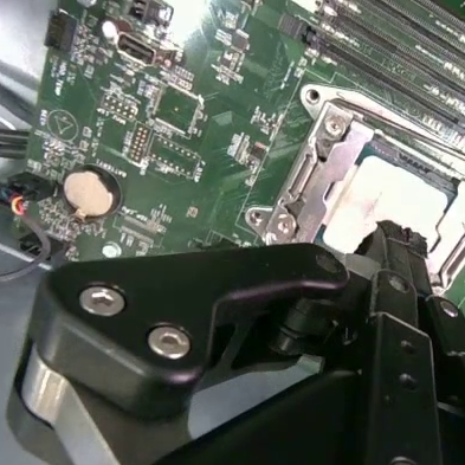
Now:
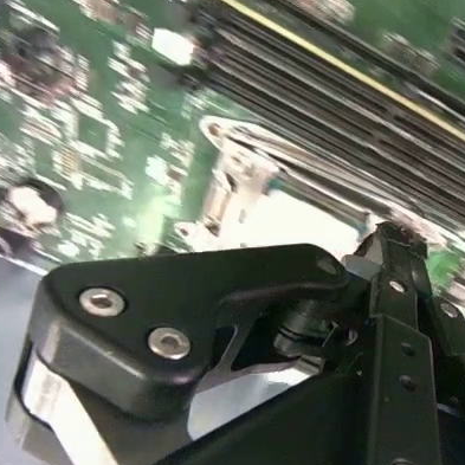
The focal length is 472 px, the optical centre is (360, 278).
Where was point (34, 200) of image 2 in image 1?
[93, 186]
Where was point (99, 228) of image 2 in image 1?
[154, 223]
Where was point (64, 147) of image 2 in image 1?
[139, 126]
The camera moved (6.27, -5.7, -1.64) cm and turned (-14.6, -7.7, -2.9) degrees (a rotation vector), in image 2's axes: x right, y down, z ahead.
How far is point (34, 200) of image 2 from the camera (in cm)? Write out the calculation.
In image 1: (93, 186)
Lens distortion: too large to triangulate
Depth by eye ≈ 20.5 cm
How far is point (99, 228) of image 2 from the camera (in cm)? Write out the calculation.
In image 1: (154, 223)
Lens distortion: small
Corrected for the turn = (154, 223) rotated by (14.6, 7.7, 2.9) degrees = (221, 91)
Shift in y = 91 - 228 = -137 px
Pixels from centre = 91 - 278 = -187 px
Depth = (focal length · move down - pixels from centre · move ahead) / shift = (472 · (-5.7) - (-187) · (-1.64)) / (-137) = (-2690.4 - 306.68) / (-137) = -2997.08 / (-137) = 21.9 cm
